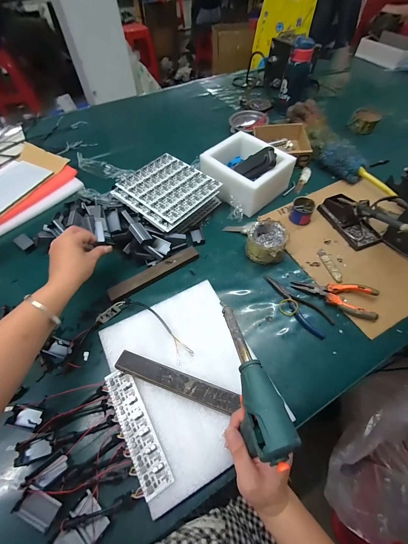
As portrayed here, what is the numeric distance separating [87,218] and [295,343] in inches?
19.19

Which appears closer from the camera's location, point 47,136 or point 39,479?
point 39,479

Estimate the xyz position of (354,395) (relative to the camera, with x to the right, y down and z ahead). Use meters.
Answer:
(0.485, 0.398, 0.751)

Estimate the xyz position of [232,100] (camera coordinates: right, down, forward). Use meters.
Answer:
(0.116, -0.696, 0.945)

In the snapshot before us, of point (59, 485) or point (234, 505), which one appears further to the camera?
point (234, 505)

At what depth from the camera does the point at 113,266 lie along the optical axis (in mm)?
520

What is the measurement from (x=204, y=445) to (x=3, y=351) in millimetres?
295

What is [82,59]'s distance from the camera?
70.85 inches

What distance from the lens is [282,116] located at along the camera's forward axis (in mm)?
883

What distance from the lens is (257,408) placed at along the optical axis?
0.24m

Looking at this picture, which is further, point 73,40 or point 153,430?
point 73,40

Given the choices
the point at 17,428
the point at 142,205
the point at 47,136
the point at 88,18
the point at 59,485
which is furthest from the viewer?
the point at 88,18

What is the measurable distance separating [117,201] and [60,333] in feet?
1.19

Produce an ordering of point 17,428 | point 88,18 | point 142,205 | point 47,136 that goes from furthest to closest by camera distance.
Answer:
1. point 88,18
2. point 47,136
3. point 142,205
4. point 17,428

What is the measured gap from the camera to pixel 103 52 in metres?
1.78

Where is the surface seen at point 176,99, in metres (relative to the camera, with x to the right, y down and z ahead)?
(-0.111, -0.691, 0.933)

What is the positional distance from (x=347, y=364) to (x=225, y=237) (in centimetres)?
35.6

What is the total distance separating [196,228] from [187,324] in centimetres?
26.1

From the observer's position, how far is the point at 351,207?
1.697 feet

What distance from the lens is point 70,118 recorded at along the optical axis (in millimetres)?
880

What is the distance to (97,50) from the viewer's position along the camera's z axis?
177.0cm

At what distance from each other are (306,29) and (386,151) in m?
1.93

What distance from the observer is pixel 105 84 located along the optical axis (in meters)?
1.94
